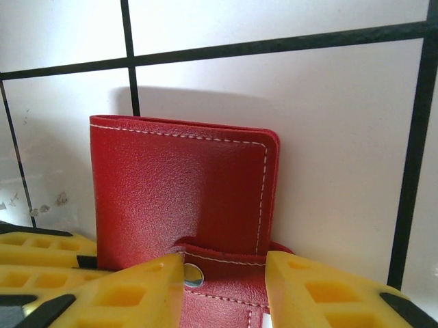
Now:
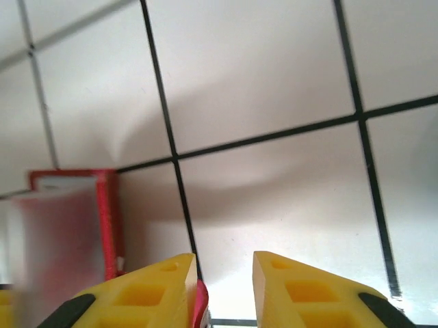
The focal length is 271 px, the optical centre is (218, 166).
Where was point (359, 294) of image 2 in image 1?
on the gripper
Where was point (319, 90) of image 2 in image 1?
out of view
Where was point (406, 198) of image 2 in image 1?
out of view
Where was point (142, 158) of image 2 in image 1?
[335, 22]
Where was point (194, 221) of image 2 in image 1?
[426, 178]
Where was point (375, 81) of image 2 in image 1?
out of view
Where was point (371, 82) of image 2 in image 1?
out of view
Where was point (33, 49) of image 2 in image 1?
out of view
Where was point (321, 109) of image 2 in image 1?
out of view
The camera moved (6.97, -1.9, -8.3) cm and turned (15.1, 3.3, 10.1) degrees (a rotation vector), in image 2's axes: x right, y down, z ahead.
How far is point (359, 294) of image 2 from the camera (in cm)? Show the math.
In image 1: it moves with the camera, so can't triangulate
Depth ≈ 6.2 cm
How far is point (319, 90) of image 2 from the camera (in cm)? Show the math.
In image 1: out of view, so can't triangulate
Depth ≈ 12.8 cm
